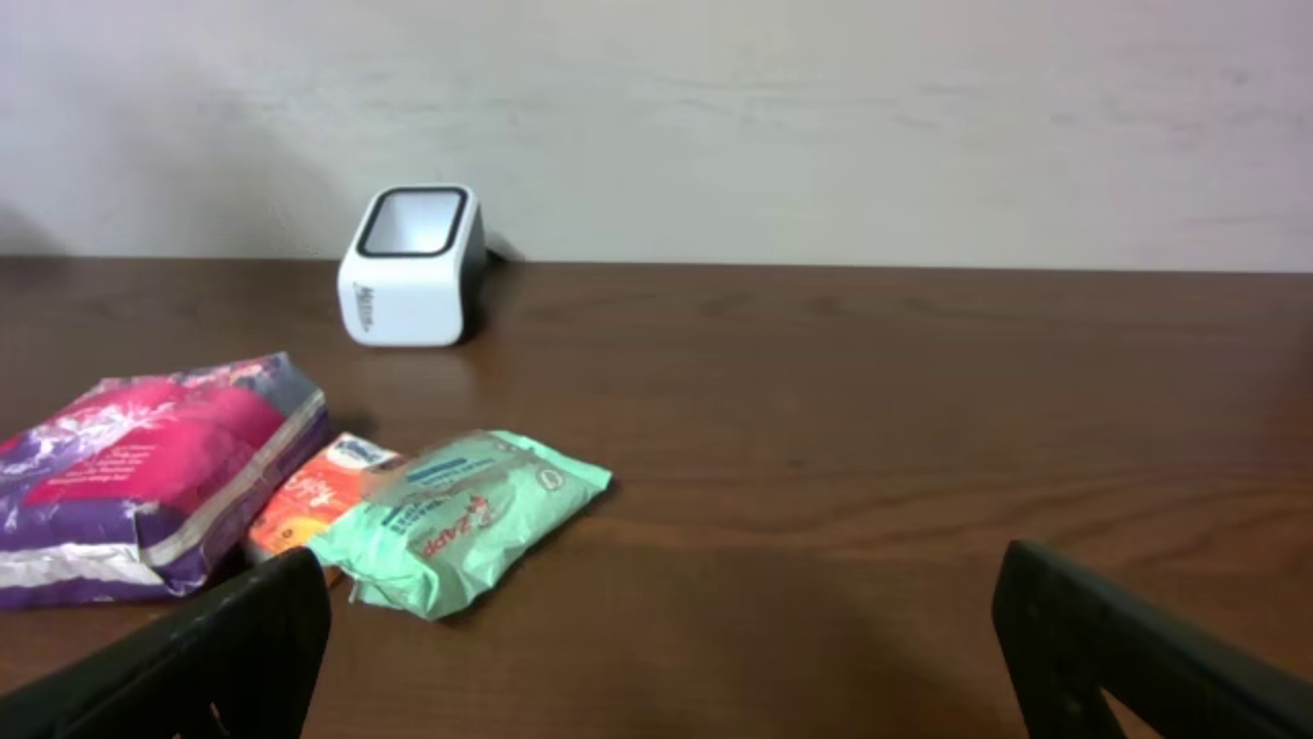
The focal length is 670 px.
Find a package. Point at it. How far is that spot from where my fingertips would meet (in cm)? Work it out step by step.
Where the fingertips would meet: at (649, 611), depth ≈ 9.5 cm
Package: at (458, 510), depth ≈ 29.8 cm
Forward = object depth - fingertip depth = 29.8 - 9.5 = 20.3 cm
Right of the fingertips ≈ -8.6 cm
Down from the fingertips ≈ 2.9 cm
Distance = √(forward² + right² + down²) = √(20.3² + (-8.6)² + 2.9²) = 22.2 cm
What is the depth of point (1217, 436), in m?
0.381
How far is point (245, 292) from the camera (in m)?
0.578
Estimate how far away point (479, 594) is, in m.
0.289
